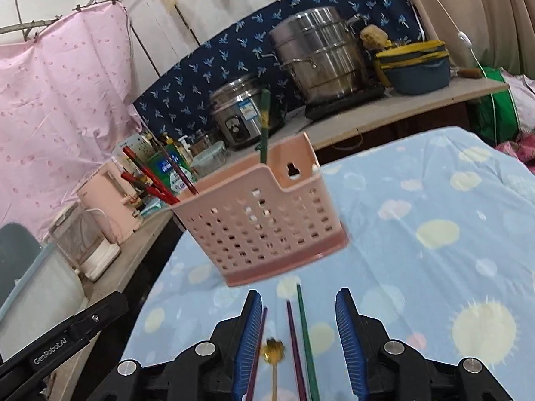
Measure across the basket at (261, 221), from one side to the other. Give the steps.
Real span ≈ 15.8 cm
Edges: (236, 162), (283, 272)
Span in pixels = sqrt((283 - 236)^2 + (272 - 162)^2) = 120 px
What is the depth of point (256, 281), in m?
0.359
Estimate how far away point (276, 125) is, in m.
0.973
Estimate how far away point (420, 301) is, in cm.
22.9
